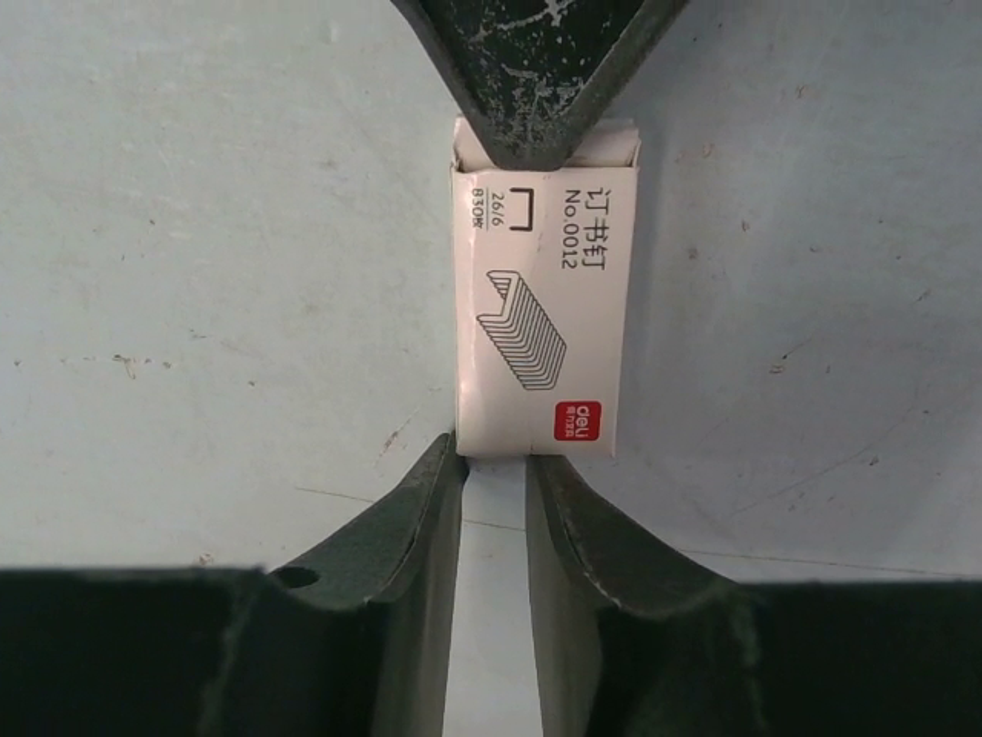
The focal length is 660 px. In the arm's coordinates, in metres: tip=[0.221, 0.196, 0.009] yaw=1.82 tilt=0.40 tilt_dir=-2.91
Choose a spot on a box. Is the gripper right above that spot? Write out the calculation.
Box: at (539, 221)
Going straight down, the gripper lands at: (491, 440)
Offset right in the picture ≈ 0.008 m
Offset up in the picture ≈ 0.056 m
Picture right, in the arm's axes = (cos(yaw), sin(yaw)) = (cos(1.82), sin(1.82)) = (-0.247, 0.969)
Picture up, in the arm's axes = (-sin(yaw), cos(yaw)) = (-0.969, -0.247)
Move = offset right * picture right + offset up * picture up = 0.008 * (-0.247, 0.969) + 0.056 * (-0.969, -0.247) = (-0.056, -0.006) m
Target = tip + move = (0.221, 0.196) + (-0.056, -0.006) = (0.165, 0.190) m
Length of the move = sqrt((-0.056)^2 + (-0.006)^2) = 0.056 m
Lined up (within 0.02 m)? 0.056 >= 0.02, so no
